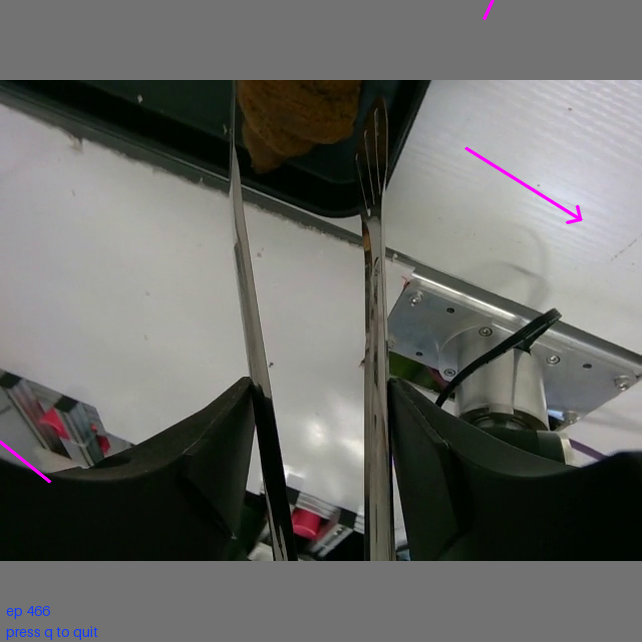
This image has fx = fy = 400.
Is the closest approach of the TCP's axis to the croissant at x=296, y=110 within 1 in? no
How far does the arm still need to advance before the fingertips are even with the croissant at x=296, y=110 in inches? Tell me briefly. 5.5 in ahead.
